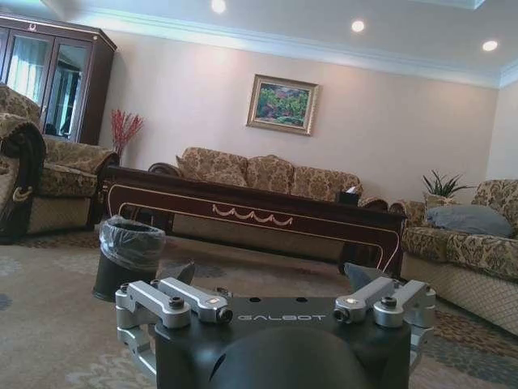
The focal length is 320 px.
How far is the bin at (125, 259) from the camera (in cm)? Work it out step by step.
Actual size ≈ 21.1 cm
Edge pixels: (100, 256), (158, 263)
Apparent size = √((158 - 100)² + (263 - 256)²) = 58 px
Distance = focal length · actual size / apparent size = 320 · 21.1 / 58 = 116.4 cm
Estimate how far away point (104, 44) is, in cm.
369.7
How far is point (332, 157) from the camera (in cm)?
387.2
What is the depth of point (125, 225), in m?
1.32
